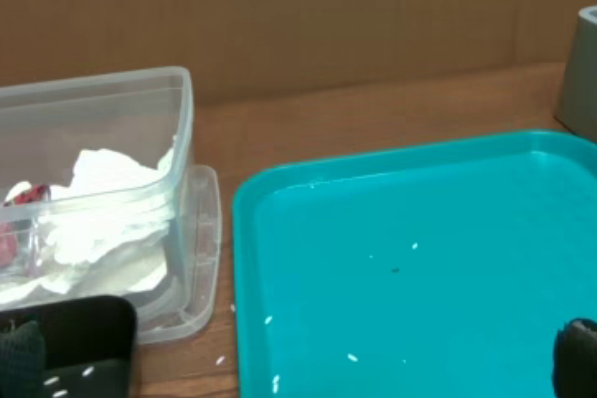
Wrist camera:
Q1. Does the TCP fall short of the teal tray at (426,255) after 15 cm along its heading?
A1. yep

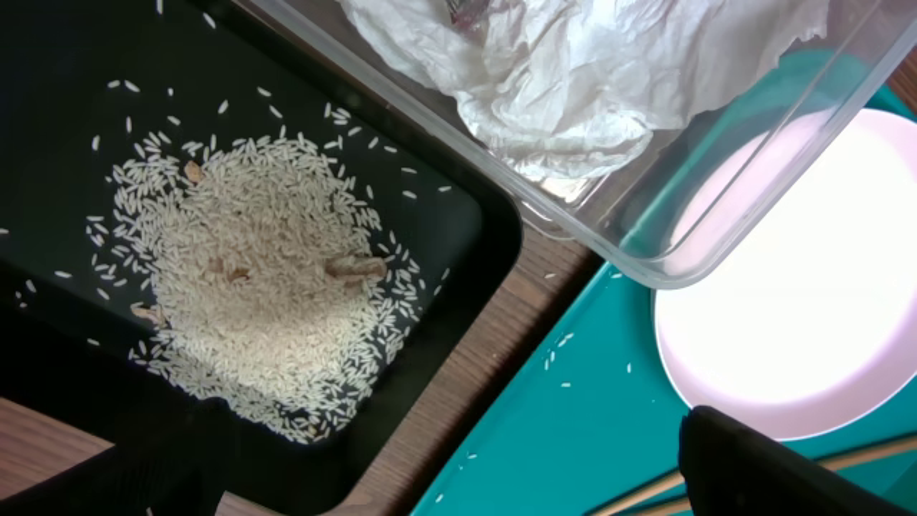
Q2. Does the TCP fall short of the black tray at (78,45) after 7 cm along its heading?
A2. yep

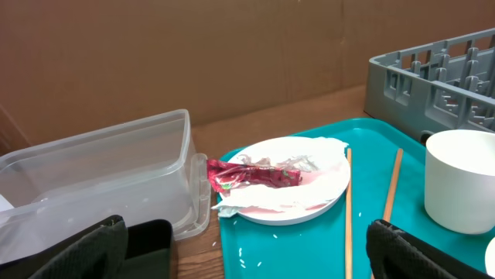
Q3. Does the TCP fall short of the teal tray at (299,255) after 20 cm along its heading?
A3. nope

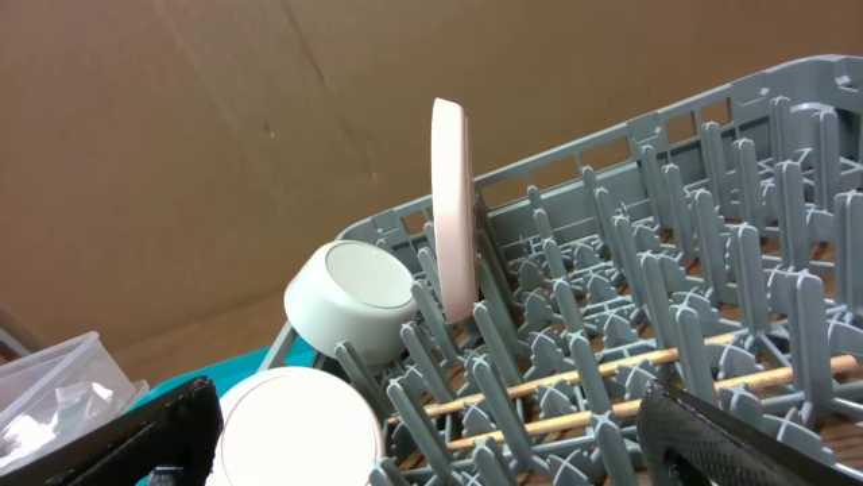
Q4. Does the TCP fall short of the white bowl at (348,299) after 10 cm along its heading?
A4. yep

